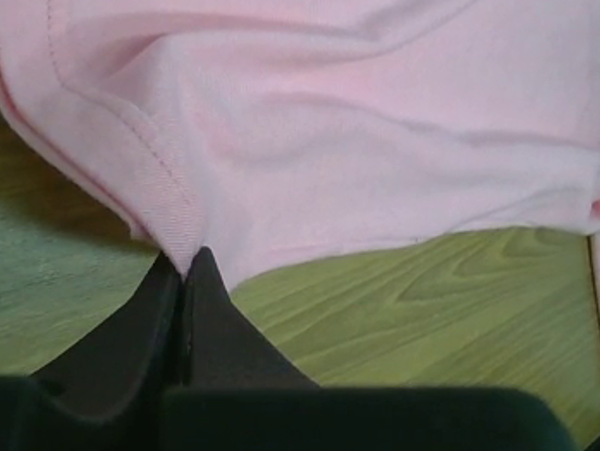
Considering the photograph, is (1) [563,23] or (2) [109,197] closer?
(2) [109,197]

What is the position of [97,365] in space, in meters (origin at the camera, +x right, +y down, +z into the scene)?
(-0.025, 0.017, 0.082)

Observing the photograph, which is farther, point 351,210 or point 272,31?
point 351,210

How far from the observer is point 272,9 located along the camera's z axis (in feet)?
0.716

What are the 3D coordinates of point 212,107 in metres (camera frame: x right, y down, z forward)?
(-0.027, -0.036, 0.203)

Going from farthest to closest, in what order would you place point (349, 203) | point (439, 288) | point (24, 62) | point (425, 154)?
point (439, 288) → point (425, 154) → point (349, 203) → point (24, 62)

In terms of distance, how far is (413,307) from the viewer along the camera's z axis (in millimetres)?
321

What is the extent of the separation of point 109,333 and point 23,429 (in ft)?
0.199

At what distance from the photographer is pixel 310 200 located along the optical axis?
25.0 centimetres

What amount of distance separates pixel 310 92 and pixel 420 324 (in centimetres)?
14.0

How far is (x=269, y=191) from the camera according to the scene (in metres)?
0.233

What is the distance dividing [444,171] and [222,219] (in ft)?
0.415

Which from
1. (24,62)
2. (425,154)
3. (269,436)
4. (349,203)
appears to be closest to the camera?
(269,436)

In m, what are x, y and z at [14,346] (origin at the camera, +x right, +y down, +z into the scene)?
(-0.078, 0.033, 0.179)

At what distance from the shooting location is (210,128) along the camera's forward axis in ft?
0.669

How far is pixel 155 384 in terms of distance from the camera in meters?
0.079

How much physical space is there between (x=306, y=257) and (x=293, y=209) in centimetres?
2.1

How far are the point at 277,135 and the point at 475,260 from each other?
0.164 m

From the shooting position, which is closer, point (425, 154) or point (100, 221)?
point (100, 221)

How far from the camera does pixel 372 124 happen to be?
0.863 feet

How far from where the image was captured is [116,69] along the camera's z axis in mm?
177

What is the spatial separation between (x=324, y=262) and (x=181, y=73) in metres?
0.106

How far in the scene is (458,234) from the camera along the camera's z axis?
0.336 metres
